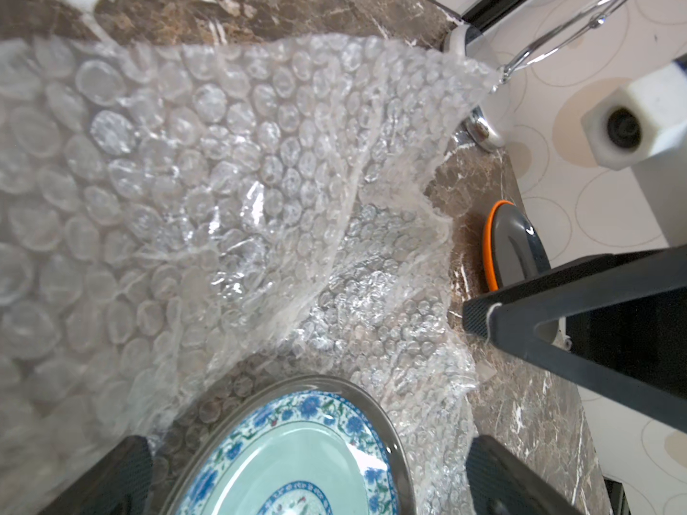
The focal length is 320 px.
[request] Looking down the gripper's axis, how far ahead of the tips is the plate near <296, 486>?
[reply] 37 millimeters
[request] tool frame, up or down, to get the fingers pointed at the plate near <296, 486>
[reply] down
